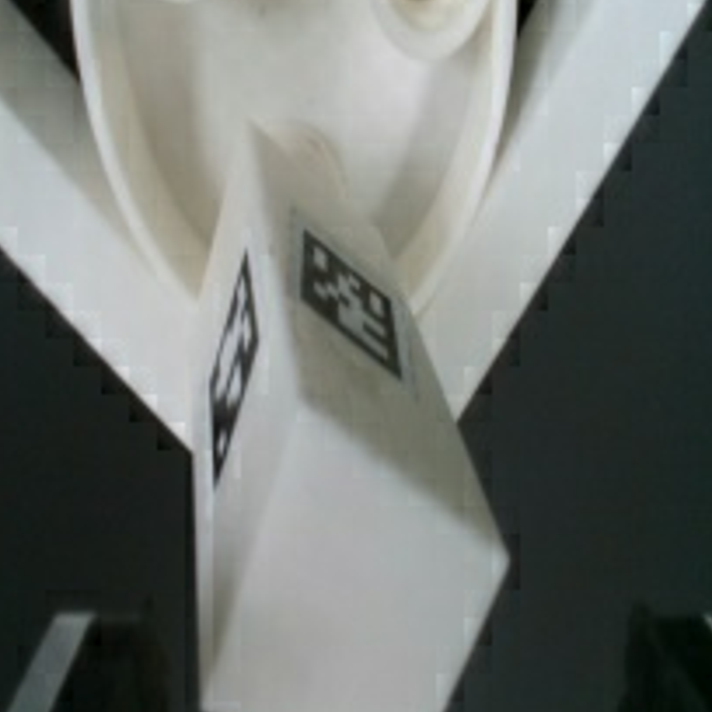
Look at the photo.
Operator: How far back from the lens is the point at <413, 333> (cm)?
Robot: 10.9 centimetres.
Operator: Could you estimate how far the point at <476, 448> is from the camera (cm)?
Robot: 19.3 centimetres.
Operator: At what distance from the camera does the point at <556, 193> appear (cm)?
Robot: 13.8 centimetres.
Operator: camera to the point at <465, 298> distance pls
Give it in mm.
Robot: 146 millimetres.
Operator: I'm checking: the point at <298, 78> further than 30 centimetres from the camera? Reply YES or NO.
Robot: NO.
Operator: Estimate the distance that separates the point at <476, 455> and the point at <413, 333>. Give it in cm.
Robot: 9.3 centimetres.
